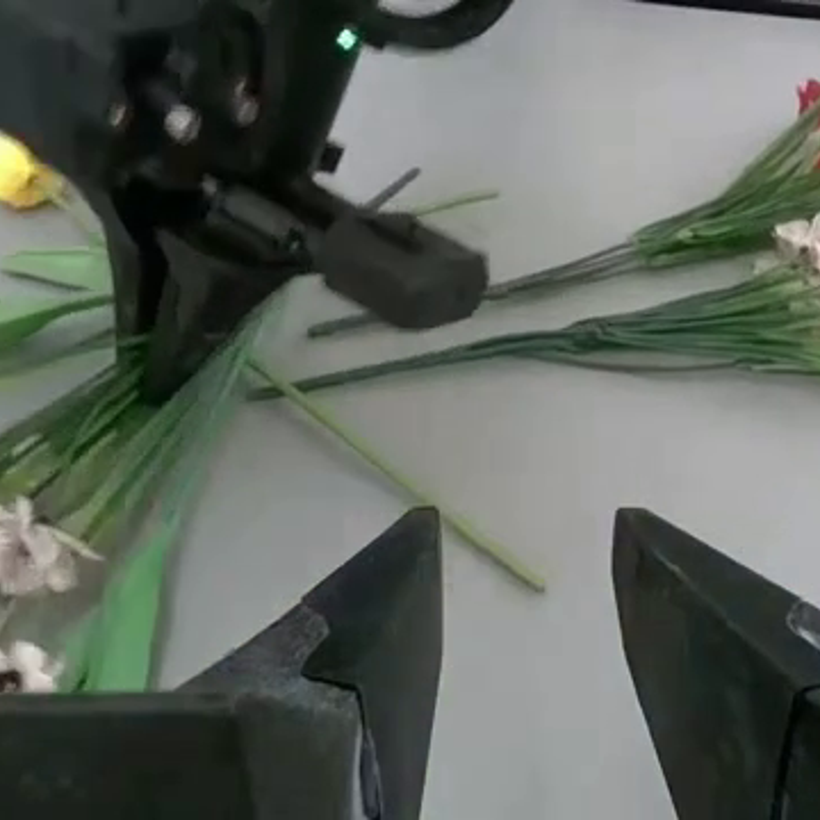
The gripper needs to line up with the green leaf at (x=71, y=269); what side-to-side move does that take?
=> left 17.6 cm
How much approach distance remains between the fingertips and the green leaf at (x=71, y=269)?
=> 21.6 cm
